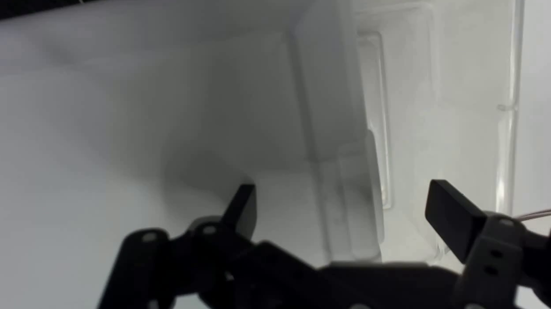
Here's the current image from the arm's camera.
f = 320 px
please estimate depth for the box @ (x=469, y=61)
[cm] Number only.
25.4
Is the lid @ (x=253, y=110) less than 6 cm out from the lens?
No
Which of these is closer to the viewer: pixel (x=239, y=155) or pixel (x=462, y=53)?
pixel (x=239, y=155)
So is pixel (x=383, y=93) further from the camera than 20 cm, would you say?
Yes
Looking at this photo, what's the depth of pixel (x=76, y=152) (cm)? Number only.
14.7
